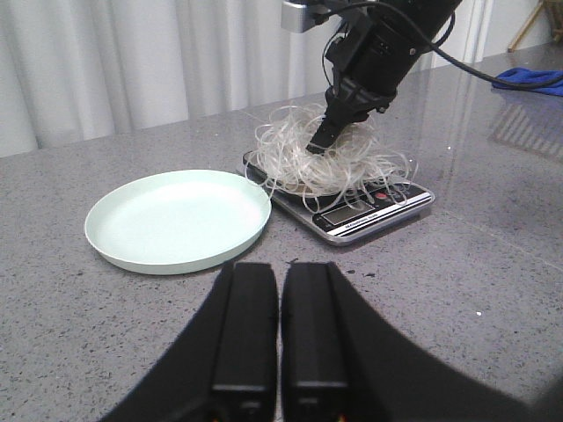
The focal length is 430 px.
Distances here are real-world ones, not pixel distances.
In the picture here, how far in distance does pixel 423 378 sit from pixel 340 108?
346mm

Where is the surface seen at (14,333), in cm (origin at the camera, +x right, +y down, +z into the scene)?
(-20.0, 10.6, 32.5)

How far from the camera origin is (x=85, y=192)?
526 mm

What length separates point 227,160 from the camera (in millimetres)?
608

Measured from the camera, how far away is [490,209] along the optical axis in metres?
0.480

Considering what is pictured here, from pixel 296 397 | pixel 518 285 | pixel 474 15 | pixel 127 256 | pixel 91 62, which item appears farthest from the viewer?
pixel 474 15

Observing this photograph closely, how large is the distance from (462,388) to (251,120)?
2.349 feet

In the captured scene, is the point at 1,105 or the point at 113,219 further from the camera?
the point at 1,105

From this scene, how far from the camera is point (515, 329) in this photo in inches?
12.78

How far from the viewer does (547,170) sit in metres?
0.571

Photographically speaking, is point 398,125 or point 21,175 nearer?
point 21,175

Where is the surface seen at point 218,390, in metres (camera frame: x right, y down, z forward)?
(-0.010, 0.032, 0.071)

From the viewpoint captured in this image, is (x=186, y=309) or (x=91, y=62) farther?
(x=91, y=62)

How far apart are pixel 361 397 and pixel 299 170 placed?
37.3cm

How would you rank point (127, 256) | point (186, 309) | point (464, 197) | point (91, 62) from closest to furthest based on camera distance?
point (186, 309) → point (127, 256) → point (464, 197) → point (91, 62)

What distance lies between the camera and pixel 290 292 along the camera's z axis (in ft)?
0.333

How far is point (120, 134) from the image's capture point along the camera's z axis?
2.315 feet

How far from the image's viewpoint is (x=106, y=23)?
662 mm

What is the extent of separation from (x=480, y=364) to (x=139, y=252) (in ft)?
0.975

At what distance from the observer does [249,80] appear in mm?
833

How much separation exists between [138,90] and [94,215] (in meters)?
0.349

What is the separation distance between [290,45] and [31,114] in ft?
1.534

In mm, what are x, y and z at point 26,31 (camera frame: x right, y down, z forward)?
(-352, -221, 600)
